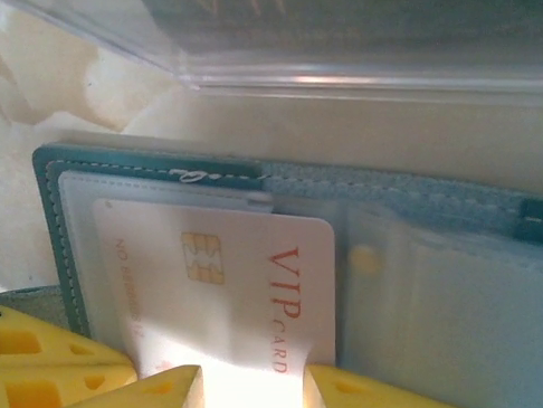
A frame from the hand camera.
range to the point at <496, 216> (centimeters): 7.0
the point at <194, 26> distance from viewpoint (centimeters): 7.9
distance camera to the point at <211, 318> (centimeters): 9.3
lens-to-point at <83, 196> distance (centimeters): 9.5
